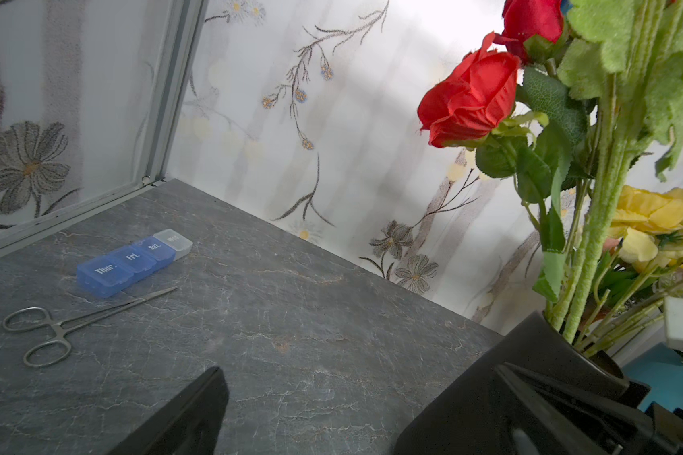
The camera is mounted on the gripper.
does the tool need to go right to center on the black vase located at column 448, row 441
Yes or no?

Yes

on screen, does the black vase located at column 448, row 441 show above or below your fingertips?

Below

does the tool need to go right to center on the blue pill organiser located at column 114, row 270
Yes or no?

No

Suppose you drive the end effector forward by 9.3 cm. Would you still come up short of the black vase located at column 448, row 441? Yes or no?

No

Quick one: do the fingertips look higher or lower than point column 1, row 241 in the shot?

Lower

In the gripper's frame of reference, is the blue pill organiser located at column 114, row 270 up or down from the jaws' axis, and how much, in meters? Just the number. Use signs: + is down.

0.072

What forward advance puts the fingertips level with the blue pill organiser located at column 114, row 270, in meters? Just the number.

0.165

